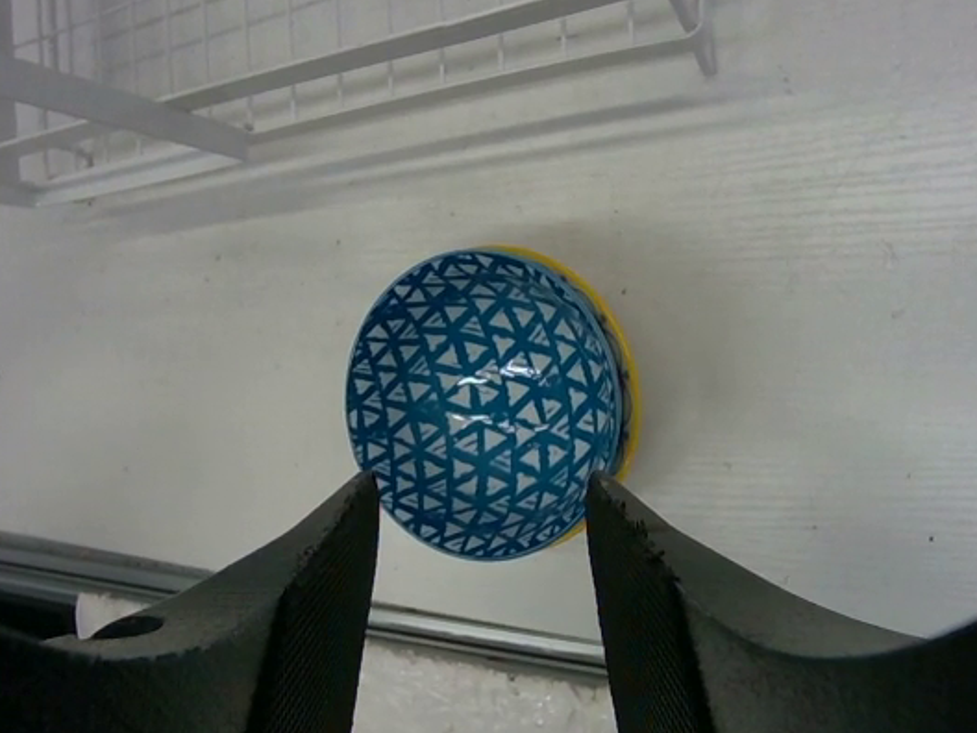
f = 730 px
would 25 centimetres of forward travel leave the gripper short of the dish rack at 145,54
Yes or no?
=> Yes.
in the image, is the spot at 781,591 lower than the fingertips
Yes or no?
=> Yes.
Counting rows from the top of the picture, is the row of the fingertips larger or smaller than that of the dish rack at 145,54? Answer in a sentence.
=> The row number is larger for the fingertips.
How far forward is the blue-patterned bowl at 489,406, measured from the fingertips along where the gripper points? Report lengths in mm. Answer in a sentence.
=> Moving straight along its axis, the tool tip reaches the level of the blue-patterned bowl at 489,406 after 115 millimetres.
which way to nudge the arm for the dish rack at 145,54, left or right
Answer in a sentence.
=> With the gripper as reference, the dish rack at 145,54 sits to the left.
